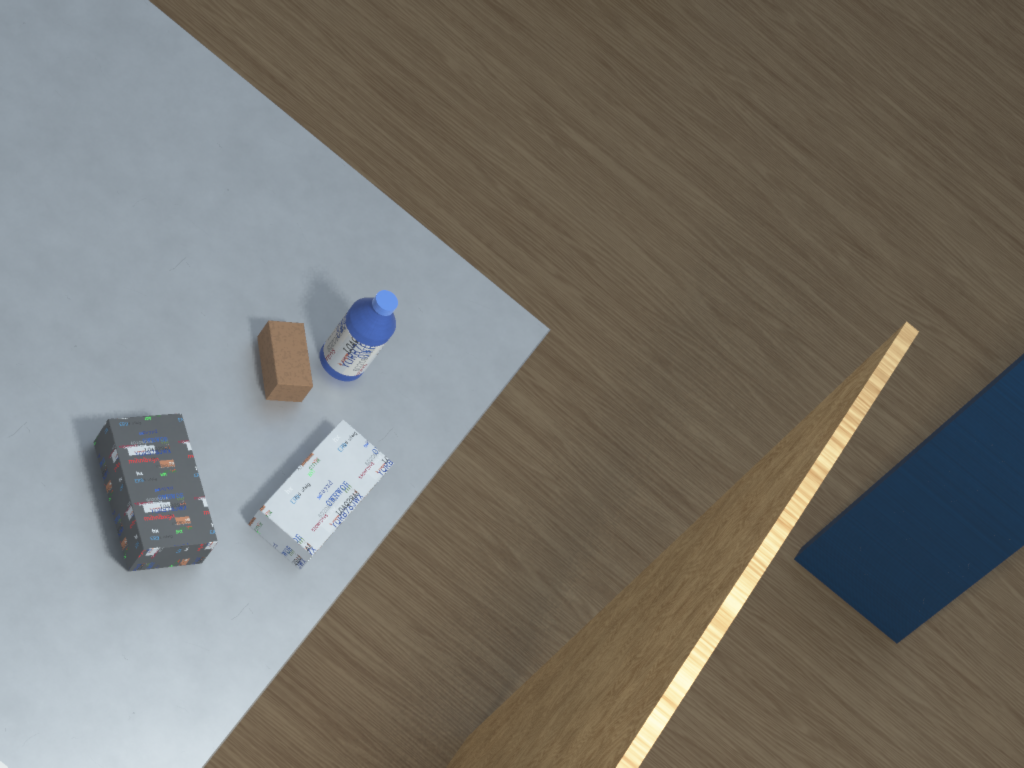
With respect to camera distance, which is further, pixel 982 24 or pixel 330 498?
pixel 982 24

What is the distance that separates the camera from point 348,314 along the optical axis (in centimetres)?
339.8

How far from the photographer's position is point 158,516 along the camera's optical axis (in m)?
3.183

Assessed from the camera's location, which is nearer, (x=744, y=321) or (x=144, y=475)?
(x=144, y=475)

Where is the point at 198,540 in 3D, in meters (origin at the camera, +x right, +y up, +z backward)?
(-0.373, -0.186, -3.190)

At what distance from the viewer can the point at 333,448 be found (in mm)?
3361

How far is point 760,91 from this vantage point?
213.97 inches

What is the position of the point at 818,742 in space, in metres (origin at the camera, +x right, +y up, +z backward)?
(0.536, -0.627, -4.688)

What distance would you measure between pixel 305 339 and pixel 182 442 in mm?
256

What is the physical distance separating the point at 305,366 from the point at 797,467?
638 mm

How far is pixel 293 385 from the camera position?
338.3 cm

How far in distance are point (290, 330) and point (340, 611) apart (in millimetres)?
1080

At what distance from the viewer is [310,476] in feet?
10.910

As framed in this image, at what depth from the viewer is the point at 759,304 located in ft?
16.875

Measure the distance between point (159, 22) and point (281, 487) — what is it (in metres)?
0.730

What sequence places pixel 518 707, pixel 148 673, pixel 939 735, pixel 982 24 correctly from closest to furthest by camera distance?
pixel 148 673
pixel 518 707
pixel 939 735
pixel 982 24

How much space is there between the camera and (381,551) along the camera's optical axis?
4.498 meters
